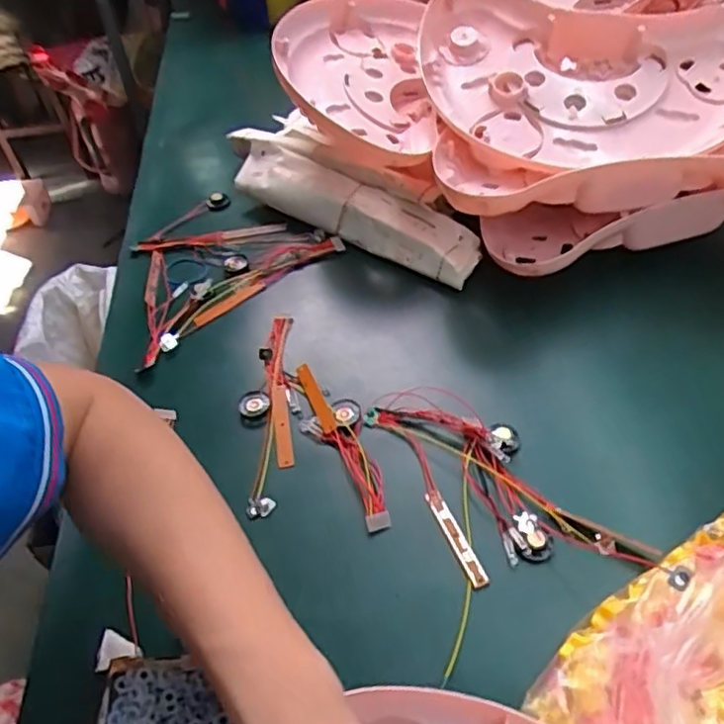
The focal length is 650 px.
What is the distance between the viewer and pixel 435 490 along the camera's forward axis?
1.642ft

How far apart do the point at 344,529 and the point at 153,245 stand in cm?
40.7

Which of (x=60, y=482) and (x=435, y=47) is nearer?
(x=60, y=482)

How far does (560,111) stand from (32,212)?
1924 mm

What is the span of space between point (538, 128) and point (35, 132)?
201.3 centimetres

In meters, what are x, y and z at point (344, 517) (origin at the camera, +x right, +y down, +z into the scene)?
(-0.013, 0.118, 0.491)

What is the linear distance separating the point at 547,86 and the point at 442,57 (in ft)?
0.447

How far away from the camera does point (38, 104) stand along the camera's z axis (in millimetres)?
2086

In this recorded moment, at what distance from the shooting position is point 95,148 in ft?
6.335

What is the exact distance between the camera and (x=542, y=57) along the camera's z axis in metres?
0.679

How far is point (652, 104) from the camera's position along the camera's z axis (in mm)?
640

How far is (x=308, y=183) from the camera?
0.714m

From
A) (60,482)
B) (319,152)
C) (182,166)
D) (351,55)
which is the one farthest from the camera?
(182,166)

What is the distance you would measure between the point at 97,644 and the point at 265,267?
0.385m

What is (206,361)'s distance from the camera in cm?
59.6

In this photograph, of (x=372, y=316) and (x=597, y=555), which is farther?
(x=372, y=316)

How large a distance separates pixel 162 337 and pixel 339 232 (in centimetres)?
21.4

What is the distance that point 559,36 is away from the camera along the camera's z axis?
0.676 m

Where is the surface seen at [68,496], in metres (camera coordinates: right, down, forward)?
(-0.153, 0.070, 0.339)

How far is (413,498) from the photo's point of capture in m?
0.497

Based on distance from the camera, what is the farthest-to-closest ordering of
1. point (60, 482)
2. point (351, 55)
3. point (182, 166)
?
point (182, 166) → point (351, 55) → point (60, 482)

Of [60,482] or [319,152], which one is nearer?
[60,482]

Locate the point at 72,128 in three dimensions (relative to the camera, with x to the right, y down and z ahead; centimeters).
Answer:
(-90.7, -73.4, 203.5)
